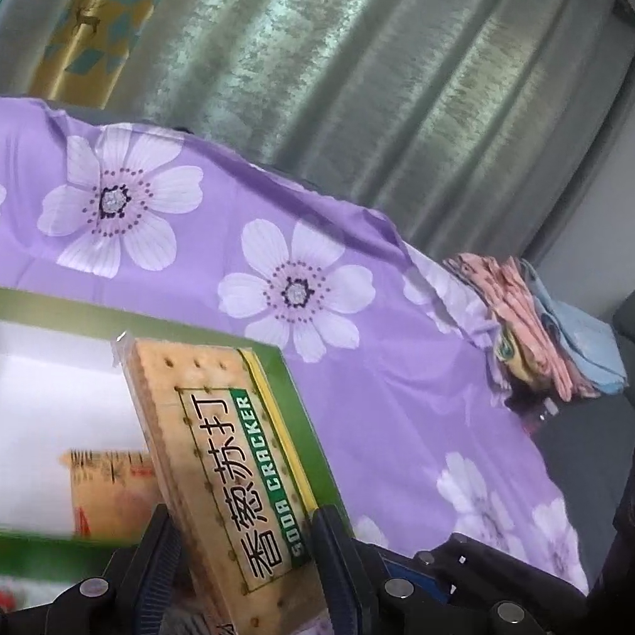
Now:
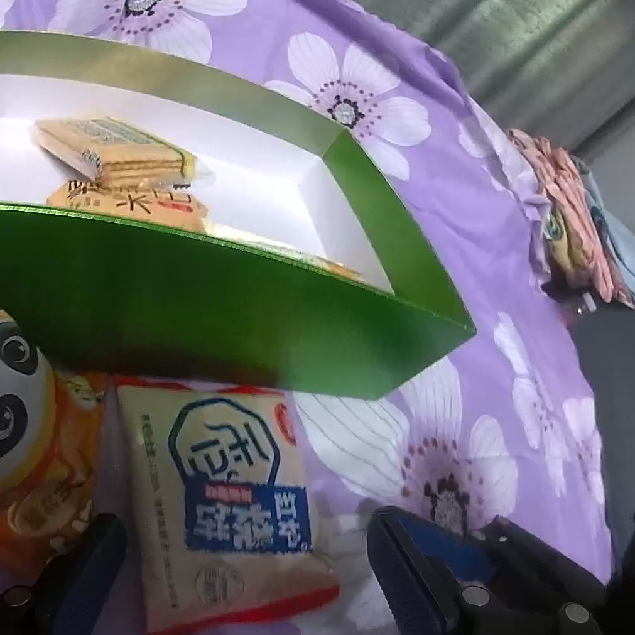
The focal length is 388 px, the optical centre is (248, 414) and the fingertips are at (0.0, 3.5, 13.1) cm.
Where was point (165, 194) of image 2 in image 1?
[137, 458]
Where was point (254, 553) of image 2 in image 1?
out of view
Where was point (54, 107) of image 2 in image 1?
[49, 351]
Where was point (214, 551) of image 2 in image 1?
out of view
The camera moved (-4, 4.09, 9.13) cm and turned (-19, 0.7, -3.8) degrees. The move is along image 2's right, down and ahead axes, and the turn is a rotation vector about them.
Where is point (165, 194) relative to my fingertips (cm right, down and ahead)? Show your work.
Match in image 1: (137, 458)
Lens distortion: too large to triangulate
Depth ≈ 14.9 cm
Right of the camera ≈ -3.7 cm
Down from the camera ≈ -9.7 cm
Offset = (right, down, depth) - fingertips = (-3.7, -9.7, 14.9) - (0.0, 3.5, 13.1) = (-3.7, -13.2, 1.8) cm
Between the fingers? no
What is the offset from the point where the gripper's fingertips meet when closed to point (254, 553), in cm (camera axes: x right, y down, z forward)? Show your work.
Match in image 1: out of view, so can't triangulate
Depth ≈ 11.8 cm
Right of the camera ≈ 0.2 cm
Down from the camera ≈ 4.4 cm
Offset = (right, down, depth) - fingertips = (0.2, 4.4, 11.8) - (0.0, 3.5, 13.1) = (0.2, 0.9, -1.3) cm
Between the fingers? yes
